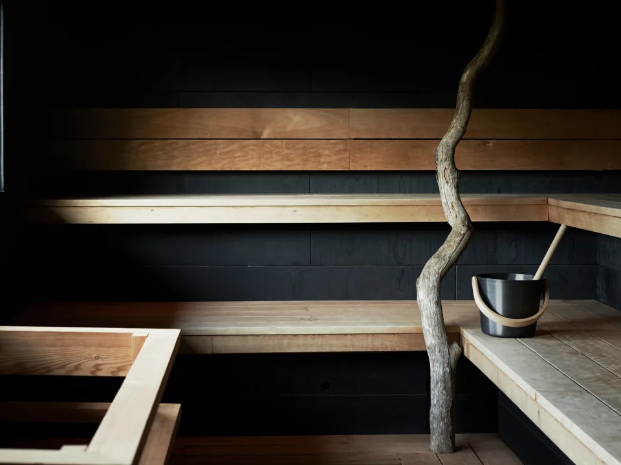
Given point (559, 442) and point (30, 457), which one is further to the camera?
point (559, 442)

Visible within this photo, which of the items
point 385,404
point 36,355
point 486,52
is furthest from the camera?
point 385,404

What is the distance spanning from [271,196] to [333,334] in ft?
2.27

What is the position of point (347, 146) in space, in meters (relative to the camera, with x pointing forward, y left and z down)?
(3.42, -0.18, -0.41)

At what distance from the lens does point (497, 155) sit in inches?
136

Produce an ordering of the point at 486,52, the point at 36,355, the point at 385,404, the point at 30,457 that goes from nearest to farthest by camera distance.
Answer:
the point at 30,457 → the point at 36,355 → the point at 486,52 → the point at 385,404

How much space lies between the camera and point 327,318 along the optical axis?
3096 millimetres

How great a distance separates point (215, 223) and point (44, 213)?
0.80 m

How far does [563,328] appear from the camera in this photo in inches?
117

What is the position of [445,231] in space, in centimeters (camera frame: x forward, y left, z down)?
(350, -66, 0)

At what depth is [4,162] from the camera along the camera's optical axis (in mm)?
2881

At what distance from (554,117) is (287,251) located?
1.46 meters

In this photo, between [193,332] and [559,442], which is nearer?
[559,442]

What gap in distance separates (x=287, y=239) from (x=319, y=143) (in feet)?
1.62

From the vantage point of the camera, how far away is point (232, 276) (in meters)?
3.50

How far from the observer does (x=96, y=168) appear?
3.41 meters

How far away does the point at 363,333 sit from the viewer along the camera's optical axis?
2.94m

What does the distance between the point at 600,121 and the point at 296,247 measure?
5.28 ft

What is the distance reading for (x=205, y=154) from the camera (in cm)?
341

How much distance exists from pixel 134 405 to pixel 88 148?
7.75ft

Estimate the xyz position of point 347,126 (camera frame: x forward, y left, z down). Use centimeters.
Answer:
(341, -18, -51)

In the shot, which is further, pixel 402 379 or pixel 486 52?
pixel 402 379

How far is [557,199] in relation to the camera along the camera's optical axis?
310 cm
